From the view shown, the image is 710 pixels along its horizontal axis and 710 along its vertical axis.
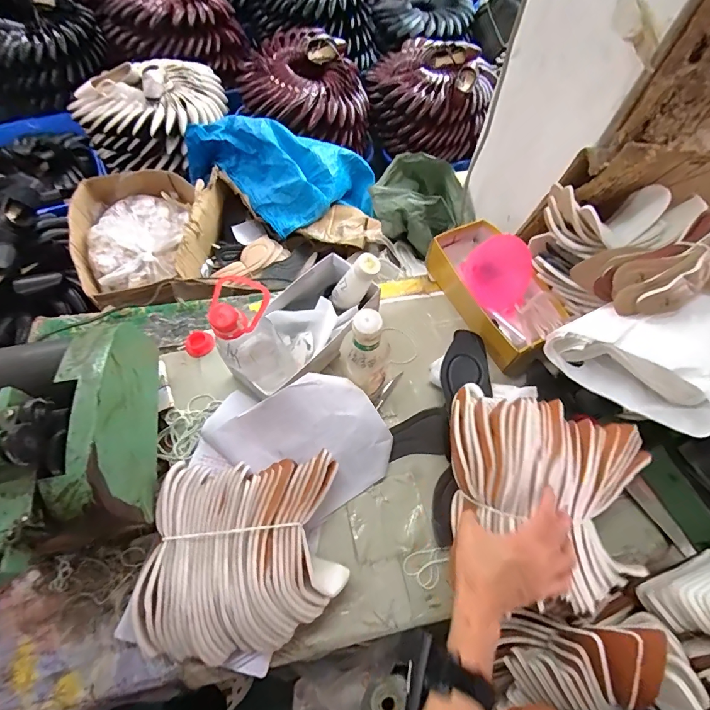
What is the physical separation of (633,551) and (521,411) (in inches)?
14.07

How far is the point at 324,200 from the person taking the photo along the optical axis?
1330 mm

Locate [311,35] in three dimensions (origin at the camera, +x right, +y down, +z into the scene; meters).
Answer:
(-0.170, -1.245, 1.569)

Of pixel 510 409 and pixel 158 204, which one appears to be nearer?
pixel 510 409

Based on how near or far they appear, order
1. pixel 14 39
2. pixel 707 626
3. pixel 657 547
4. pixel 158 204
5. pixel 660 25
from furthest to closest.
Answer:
pixel 14 39 → pixel 158 204 → pixel 657 547 → pixel 660 25 → pixel 707 626

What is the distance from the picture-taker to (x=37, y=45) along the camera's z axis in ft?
5.301

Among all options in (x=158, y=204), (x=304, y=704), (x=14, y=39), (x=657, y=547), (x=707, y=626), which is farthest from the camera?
(x=14, y=39)

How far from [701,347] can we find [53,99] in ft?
7.625

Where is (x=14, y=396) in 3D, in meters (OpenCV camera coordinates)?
(-0.370, 0.045, 0.437)

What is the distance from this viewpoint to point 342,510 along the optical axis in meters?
0.634

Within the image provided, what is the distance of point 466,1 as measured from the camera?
196.3 centimetres

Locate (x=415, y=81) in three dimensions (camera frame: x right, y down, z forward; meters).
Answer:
(0.235, -1.070, 1.575)

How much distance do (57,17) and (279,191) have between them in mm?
1434

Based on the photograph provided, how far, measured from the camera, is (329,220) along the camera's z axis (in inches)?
54.78

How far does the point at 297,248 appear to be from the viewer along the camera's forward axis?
53.15 inches

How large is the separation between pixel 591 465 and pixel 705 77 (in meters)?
0.527

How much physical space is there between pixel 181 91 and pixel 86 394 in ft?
4.970

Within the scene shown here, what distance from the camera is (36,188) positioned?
158.2 cm

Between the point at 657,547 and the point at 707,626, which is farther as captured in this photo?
the point at 657,547

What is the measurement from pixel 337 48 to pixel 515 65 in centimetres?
112.0

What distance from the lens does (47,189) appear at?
5.323 ft

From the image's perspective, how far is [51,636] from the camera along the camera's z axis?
53.9 cm

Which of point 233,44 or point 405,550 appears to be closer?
point 405,550
